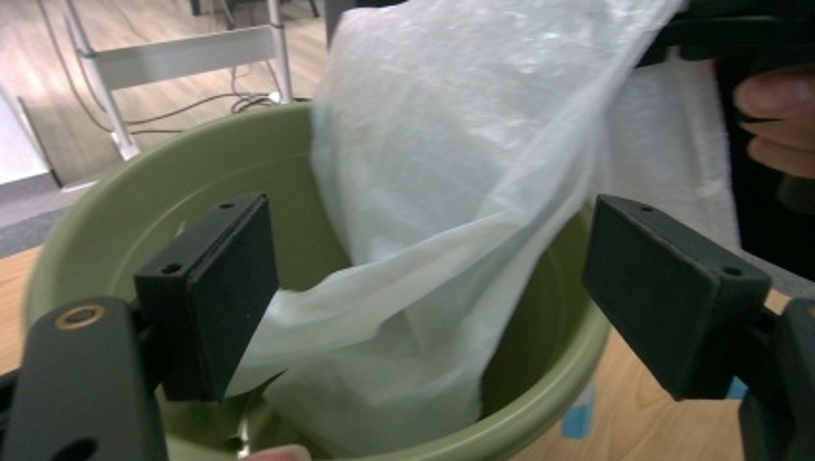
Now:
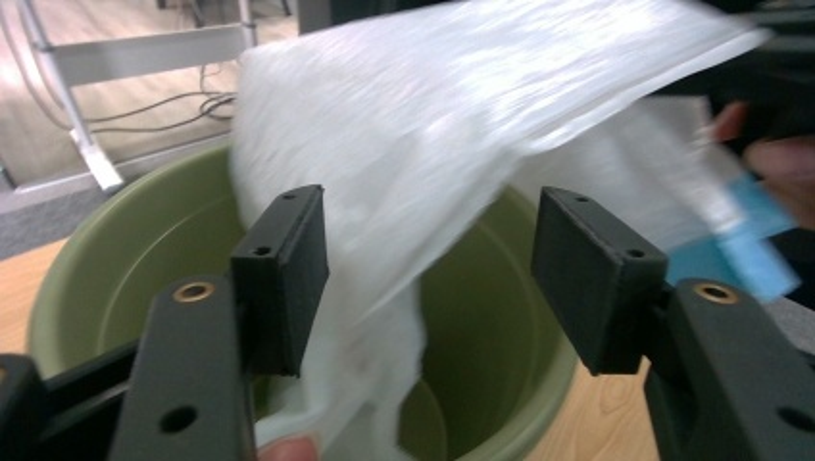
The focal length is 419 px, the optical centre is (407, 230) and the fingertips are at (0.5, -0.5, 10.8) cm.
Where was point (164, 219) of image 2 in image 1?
[175, 190]
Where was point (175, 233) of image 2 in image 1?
[186, 206]
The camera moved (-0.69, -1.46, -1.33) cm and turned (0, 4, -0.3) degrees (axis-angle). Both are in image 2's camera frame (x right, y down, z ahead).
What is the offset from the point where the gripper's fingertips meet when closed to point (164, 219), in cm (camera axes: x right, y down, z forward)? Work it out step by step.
Same point in image 1: (175, 190)
Lens distortion: small
Without the rotation = (175, 190) rotated by (0, -4, 0.3) degrees = (135, 187)
Disparity in y = 187 - 219 = -32 px
Pixels from centre = 187 - 230 = -43 px
Depth = (focal length * move down - pixels from centre * move ahead) / disparity = (419 * (-1.46) - (-43) * (-1.33)) / (-32) = (-611.74 - 57.19) / (-32) = -668.93 / (-32) = 20.9 cm
Right of the camera = (x - centre x) * depth / focal length = (164 - 407) * 20.9 / 419 = -12.1 cm
Down from the camera = (y - centre y) * depth / focal length = (219 - 230) * 20.9 / 419 = -0.5 cm
From the fingertips = (right, down, depth) - fingertips = (-12.1, -0.5, 20.9) - (0.5, -0.5, 10.8) = (-12.6, 0.0, 10.1) cm
Between the fingers? no
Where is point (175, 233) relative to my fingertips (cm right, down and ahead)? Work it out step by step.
Same point in image 1: (186, 206)
Lens distortion: small
Without the rotation = (186, 206) rotated by (0, -4, 0.3) degrees = (147, 204)
Disparity in y = 204 - 233 = -29 px
Pixels from centre = 204 - 230 = -26 px
Depth = (focal length * move down - pixels from centre * move ahead) / disparity = (419 * (-1.46) - (-26) * (-1.33)) / (-29) = (-611.74 - 34.58) / (-29) = -646.32 / (-29) = 22.3 cm
Right of the camera = (x - centre x) * depth / focal length = (175 - 407) * 22.3 / 419 = -12.3 cm
Down from the camera = (y - centre y) * depth / focal length = (233 - 230) * 22.3 / 419 = 0.2 cm
From the fingertips = (right, down, depth) - fingertips = (-12.3, 0.2, 22.3) - (0.5, -0.5, 10.8) = (-12.8, 0.7, 11.5) cm
Between the fingers? no
